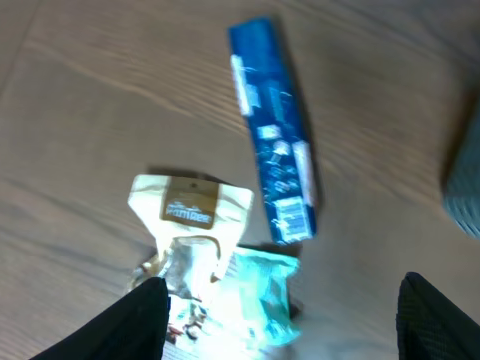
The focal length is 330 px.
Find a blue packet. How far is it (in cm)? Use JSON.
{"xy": [269, 108], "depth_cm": 38.4}
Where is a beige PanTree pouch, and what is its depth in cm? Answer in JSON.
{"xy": [191, 210], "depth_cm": 41.2}
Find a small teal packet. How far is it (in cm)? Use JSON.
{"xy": [265, 268], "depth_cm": 40.4}
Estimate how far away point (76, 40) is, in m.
0.48
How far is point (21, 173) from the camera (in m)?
0.48
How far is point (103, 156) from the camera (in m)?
0.47
